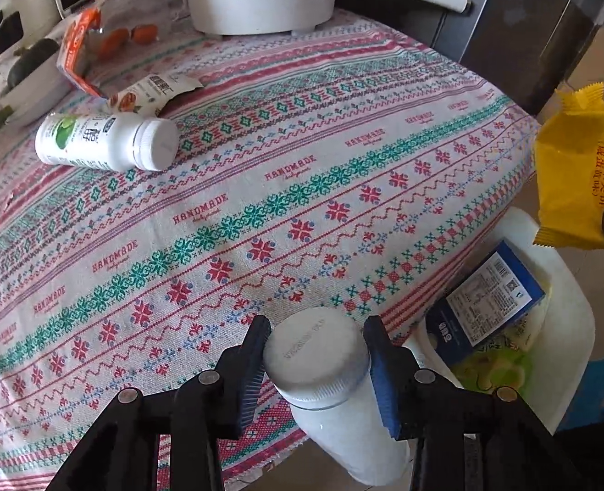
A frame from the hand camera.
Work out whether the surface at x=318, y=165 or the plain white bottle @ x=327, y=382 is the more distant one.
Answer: The surface at x=318, y=165 is further away.
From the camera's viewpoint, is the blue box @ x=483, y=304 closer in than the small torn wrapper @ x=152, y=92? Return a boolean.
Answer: False
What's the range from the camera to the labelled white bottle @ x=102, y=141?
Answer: Looks like 16.5 cm.
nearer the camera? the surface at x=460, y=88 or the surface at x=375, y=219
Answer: I'd say the surface at x=375, y=219.
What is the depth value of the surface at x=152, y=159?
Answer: Roughly 17.5 cm.
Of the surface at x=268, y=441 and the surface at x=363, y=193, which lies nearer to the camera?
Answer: It looks like the surface at x=268, y=441 is nearer.
